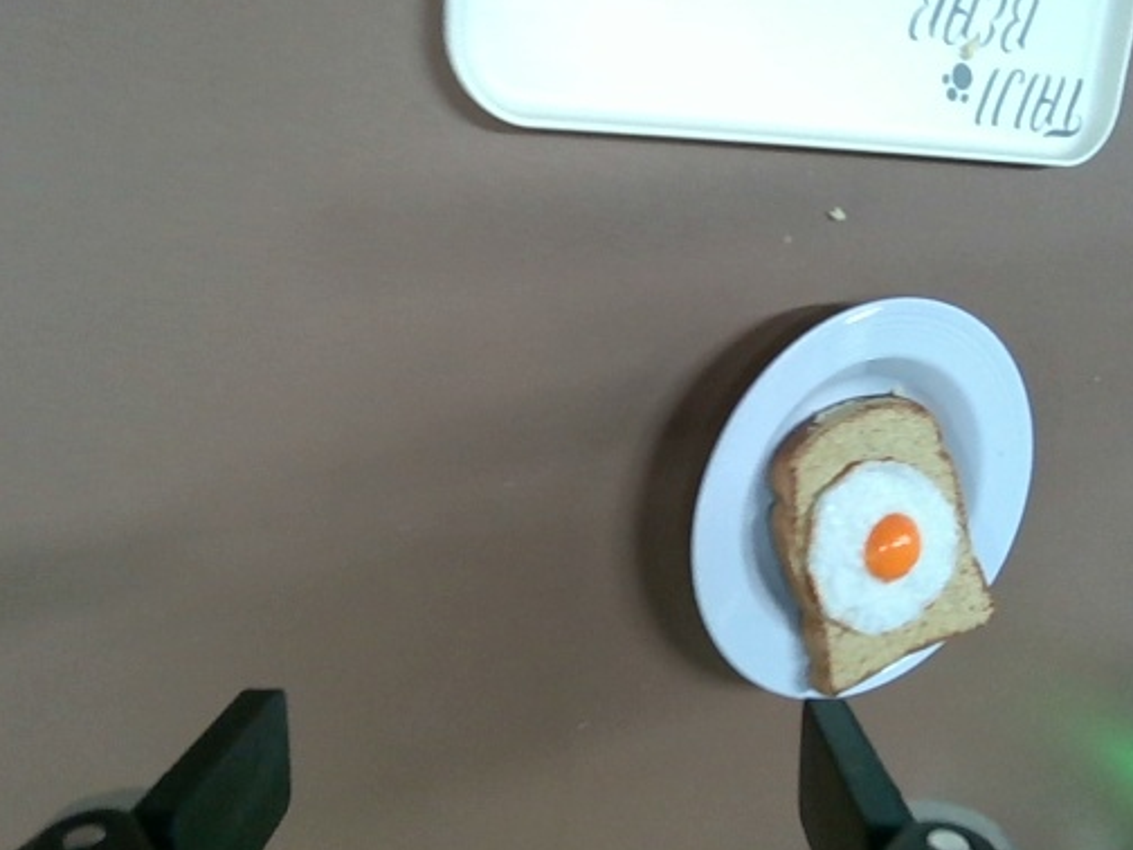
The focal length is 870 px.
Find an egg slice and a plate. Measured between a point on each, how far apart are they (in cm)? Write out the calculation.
Egg slice: at (886, 527), depth ≈ 44.2 cm
Plate: at (925, 349), depth ≈ 44.1 cm
Gap across the image ≈ 9.2 cm
Depth gap = 44.2 - 44.1 = 0.1 cm
Total distance = √(gap across the image² + depth gap²) = √(9.2² + 0.1²) = 9.2 cm
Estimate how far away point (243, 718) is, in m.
0.137
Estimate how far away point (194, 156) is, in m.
0.316
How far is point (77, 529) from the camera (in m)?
0.333
